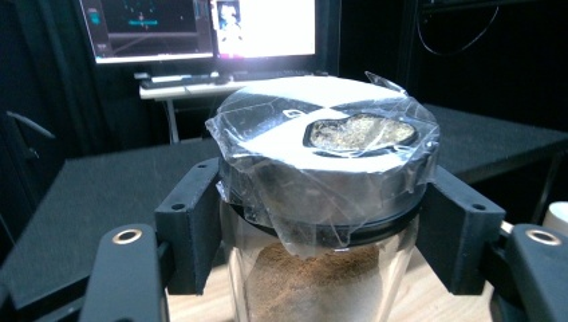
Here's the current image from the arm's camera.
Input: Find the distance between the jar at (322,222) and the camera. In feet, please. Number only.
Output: 0.2
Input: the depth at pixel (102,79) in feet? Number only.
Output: 5.8
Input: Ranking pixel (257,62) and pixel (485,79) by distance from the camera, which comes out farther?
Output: pixel (257,62)
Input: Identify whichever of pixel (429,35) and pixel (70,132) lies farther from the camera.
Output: pixel (70,132)
